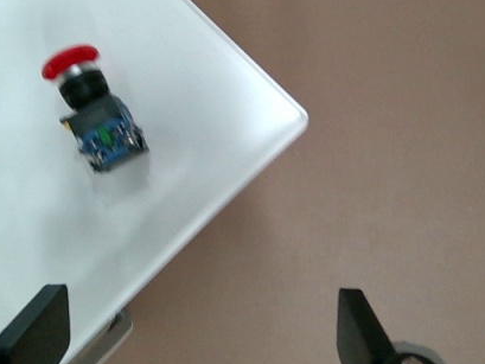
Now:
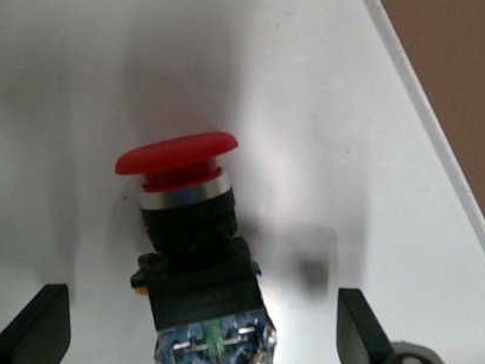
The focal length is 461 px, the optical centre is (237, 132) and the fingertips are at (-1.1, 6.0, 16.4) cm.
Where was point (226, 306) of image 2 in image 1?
[105, 116]
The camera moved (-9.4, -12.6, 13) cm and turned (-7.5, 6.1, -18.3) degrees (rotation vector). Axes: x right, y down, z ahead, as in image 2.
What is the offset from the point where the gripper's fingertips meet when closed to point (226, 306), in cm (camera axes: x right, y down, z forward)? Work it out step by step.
In image 1: (105, 116)
Lens distortion: small
Without the rotation = (105, 116) rotated by (7.5, -6.1, 18.3) degrees = (70, 3)
Shift in y = 3 - 306 = -303 px
Pixels from centre = 3 - 132 = -129 px
Depth = (focal length × move down - pixels from centre × move ahead) / shift = (461 × (-12.6) - (-129) × 13) / (-303) = (-5808.6 - (-1677)) / (-303) = -4131.6 / (-303) = 13.6 cm
Right of the camera = (x - centre x) × depth / focal length = (226 - 237) × 13.6 / 461 = -0.3 cm
Down from the camera = (y - centre y) × depth / focal length = (306 - 132) × 13.6 / 461 = 5.1 cm
From the fingertips = (right, down, depth) - fingertips = (-0.3, 5.1, 13.6) - (-1.1, 6.0, 16.4) = (0.8, -0.9, -2.8) cm
Between the fingers? maybe
